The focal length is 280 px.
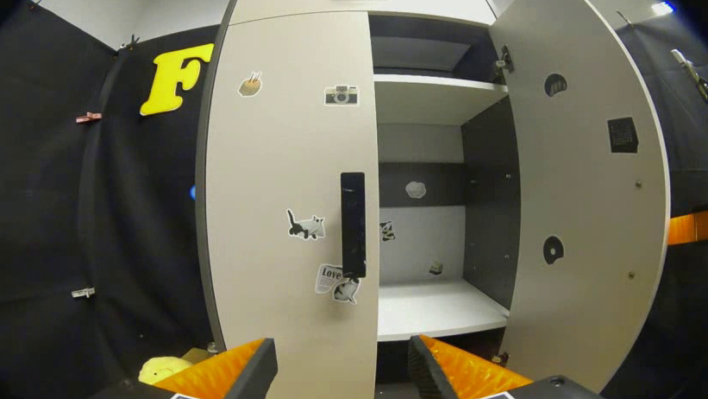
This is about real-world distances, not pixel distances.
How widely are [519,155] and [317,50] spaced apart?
366mm

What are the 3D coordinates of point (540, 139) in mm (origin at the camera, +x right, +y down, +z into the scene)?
(261, -98, 315)

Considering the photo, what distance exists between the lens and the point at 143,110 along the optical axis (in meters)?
0.712

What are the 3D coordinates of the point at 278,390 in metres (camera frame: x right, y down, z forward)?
(-0.131, 0.384, 0.365)

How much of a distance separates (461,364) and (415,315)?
399 mm

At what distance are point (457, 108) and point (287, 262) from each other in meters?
0.463

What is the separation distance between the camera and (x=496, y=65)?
14.98 inches

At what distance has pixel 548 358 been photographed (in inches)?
9.63

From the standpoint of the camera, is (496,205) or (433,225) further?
(433,225)

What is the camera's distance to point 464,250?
2.191ft

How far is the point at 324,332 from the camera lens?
36.5 centimetres

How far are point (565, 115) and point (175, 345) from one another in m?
1.257

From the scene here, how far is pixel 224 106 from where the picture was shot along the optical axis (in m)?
0.366

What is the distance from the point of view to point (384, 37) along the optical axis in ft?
1.556

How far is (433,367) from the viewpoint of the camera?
101 millimetres

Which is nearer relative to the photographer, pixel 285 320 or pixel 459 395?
pixel 459 395

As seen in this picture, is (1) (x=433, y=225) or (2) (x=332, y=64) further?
(1) (x=433, y=225)
